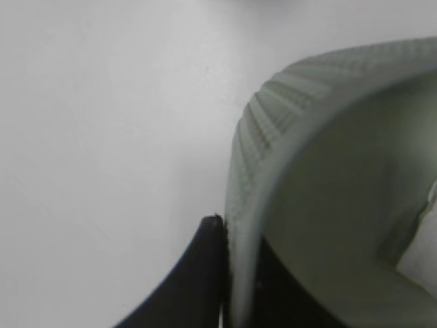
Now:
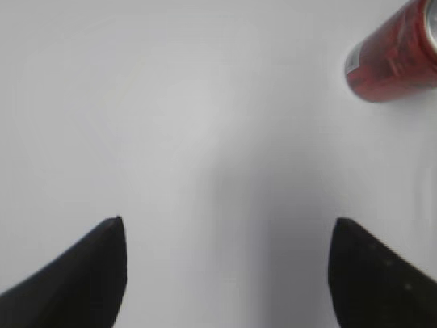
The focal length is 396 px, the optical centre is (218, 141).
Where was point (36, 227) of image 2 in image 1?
out of view
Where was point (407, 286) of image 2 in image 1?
on the gripper
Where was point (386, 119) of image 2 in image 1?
[266, 36]
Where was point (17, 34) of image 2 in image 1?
out of view
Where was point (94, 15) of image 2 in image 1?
out of view
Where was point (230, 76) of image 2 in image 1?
out of view
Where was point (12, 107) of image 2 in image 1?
out of view
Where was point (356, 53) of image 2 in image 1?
out of view
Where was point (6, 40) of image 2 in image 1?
out of view
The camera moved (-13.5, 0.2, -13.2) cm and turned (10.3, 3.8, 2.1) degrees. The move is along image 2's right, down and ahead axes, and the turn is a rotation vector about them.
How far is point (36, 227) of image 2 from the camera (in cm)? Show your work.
Match in image 1: out of view, so can't triangulate
Depth ≈ 34.2 cm
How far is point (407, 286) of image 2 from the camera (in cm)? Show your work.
Match in image 1: it moves with the camera, so can't triangulate
Depth ≈ 8.1 cm
